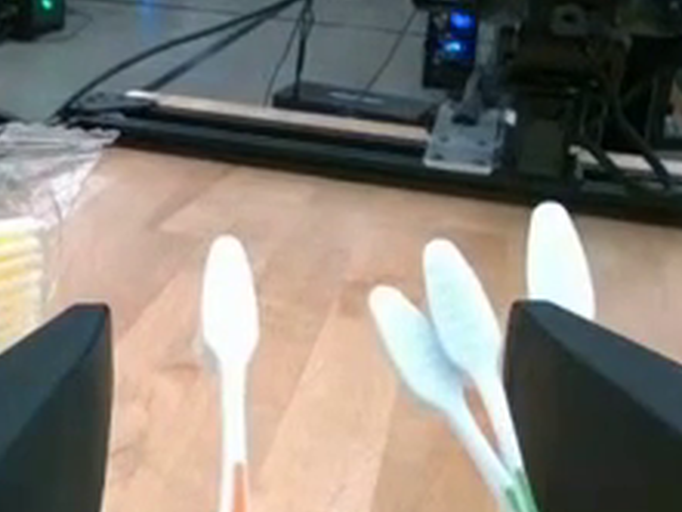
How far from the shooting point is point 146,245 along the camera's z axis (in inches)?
24.45

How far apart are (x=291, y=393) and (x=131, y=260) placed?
16.8 cm

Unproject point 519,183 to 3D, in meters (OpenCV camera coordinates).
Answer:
(0.128, -0.055, 0.755)

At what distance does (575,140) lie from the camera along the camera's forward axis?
0.753 meters

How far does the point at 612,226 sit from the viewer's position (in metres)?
0.736

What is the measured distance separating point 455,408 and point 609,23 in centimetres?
41.1

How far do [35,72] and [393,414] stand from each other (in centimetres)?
415.3

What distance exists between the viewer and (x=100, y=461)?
9.7cm

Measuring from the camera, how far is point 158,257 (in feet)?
1.995

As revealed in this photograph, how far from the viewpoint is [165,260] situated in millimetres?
604

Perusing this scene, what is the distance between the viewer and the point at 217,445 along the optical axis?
434 mm

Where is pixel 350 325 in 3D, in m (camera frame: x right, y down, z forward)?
(0.003, 0.037, 0.552)

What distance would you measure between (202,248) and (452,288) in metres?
0.406

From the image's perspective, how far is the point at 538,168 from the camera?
753 millimetres

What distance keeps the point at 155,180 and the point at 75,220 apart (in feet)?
0.325

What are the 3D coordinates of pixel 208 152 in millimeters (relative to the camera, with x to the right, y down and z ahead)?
(-107, -83, 786)

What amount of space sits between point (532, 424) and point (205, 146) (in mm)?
702

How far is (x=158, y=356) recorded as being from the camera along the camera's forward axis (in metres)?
0.497
